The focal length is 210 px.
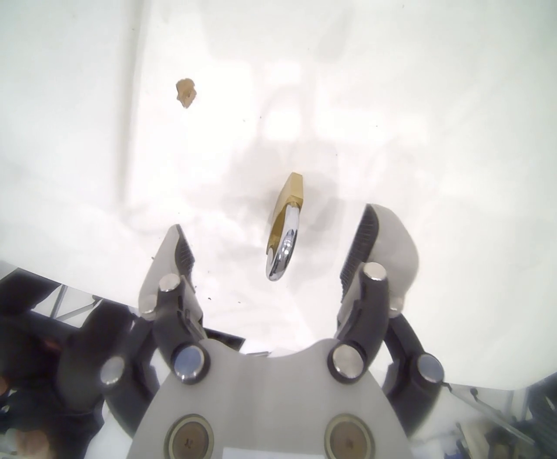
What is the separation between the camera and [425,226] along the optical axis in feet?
0.469

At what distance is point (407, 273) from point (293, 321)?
17.2 centimetres

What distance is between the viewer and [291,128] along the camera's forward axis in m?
0.116

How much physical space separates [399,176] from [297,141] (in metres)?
0.065

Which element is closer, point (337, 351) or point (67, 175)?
point (337, 351)

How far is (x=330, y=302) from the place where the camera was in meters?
0.200

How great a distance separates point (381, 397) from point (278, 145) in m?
0.117

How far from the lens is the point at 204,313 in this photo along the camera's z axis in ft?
0.760

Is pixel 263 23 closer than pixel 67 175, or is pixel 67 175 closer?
pixel 263 23

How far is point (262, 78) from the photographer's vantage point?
104 mm

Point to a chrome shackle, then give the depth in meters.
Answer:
[283,250], 0.090 meters

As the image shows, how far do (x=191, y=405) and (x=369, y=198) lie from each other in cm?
13.3

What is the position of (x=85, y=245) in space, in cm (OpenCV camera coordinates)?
(-17.8, 2.1, 18.8)

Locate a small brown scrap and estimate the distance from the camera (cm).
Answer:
(186, 92), 11.0 cm

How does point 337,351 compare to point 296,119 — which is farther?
point 296,119

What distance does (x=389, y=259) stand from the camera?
7.8 centimetres

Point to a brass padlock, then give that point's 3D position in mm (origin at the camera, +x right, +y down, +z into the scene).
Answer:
[289,195], at (7, -14, 109)

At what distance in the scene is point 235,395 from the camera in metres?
0.050

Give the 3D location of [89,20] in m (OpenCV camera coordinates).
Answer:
(-0.094, -0.102, 0.092)

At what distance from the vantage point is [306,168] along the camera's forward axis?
129mm
